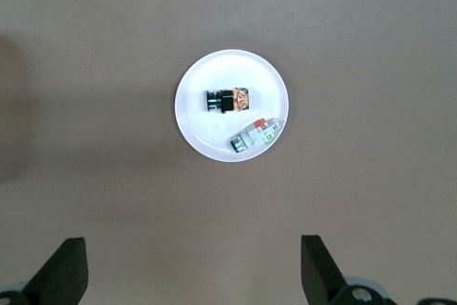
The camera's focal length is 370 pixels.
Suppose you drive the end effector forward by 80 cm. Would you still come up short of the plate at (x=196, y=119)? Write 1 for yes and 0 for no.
0
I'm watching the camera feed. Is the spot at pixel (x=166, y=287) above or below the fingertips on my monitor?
below
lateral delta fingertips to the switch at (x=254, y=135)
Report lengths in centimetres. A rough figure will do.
right by 7 cm
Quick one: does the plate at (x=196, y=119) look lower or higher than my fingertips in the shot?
higher
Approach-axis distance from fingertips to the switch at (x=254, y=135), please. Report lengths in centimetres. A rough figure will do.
43 cm
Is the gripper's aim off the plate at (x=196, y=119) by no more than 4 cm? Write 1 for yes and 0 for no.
1
